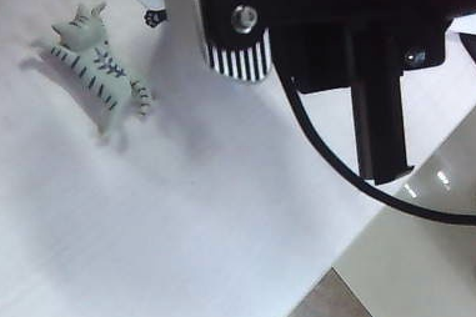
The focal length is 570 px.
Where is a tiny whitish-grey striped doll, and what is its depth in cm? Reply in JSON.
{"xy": [83, 48], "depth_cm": 25.5}
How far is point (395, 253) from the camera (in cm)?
123.3
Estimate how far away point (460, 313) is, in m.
1.282
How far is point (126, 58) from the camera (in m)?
0.272
